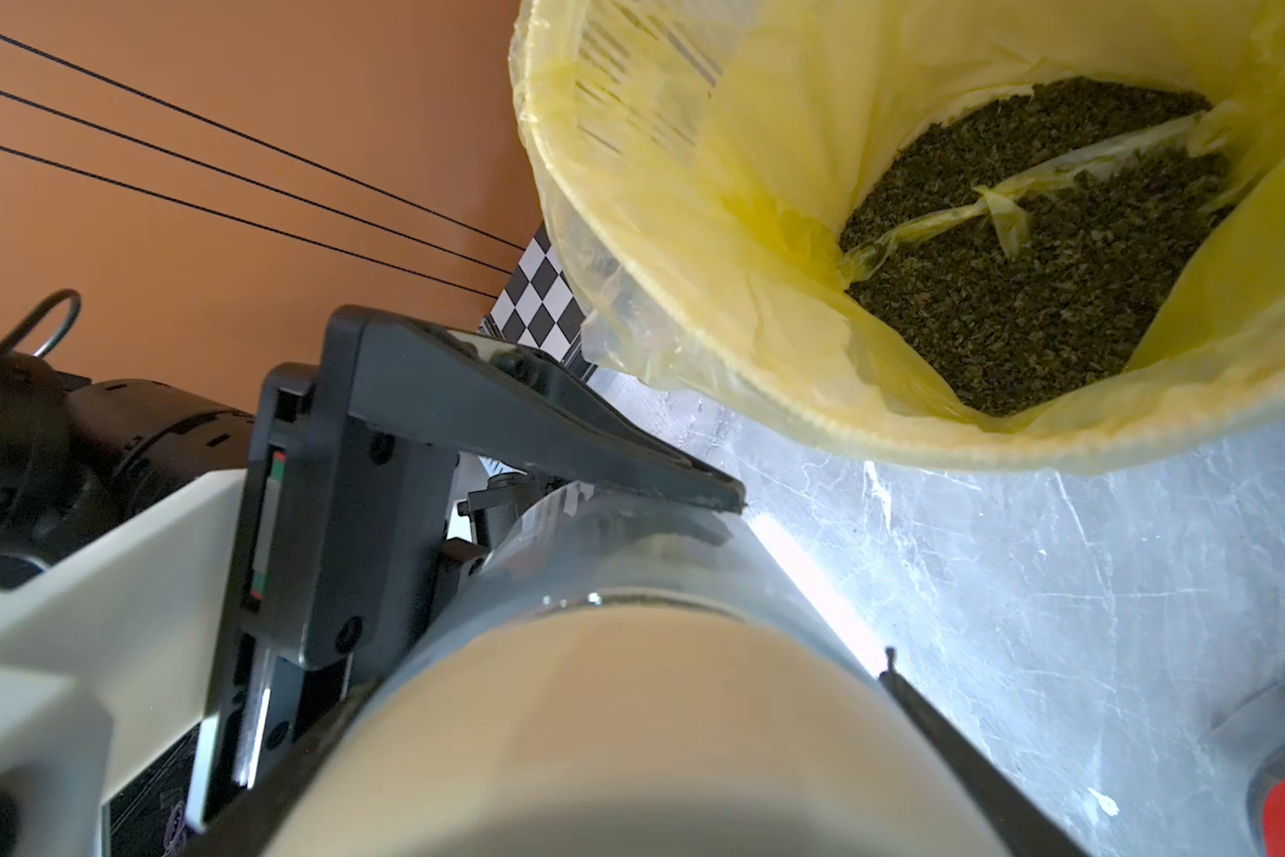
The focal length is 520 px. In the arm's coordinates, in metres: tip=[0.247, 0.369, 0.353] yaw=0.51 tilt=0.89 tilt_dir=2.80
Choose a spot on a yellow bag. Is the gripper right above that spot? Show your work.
Yellow bag: at (728, 80)
Going straight down, the gripper lands at: (954, 553)
Offset right in the image ≈ -0.048 m
Offset up in the image ≈ 0.225 m
Image right, in the arm's axes = (cos(yaw), sin(yaw)) = (cos(0.51), sin(0.51)) = (0.873, 0.488)
Image up, in the arm's axes = (-sin(yaw), cos(yaw)) = (-0.488, 0.873)
Move = offset right · image right + offset up · image up = -0.048 · (0.873, 0.488) + 0.225 · (-0.488, 0.873) = (-0.152, 0.173) m
New position = tip + move = (0.247, 0.369) + (-0.152, 0.173) = (0.095, 0.542) m
Distance to move = √((-0.152)² + 0.173²) = 0.230 m
Lined up (within 0.02 m)? 0.230 ≥ 0.02, so no
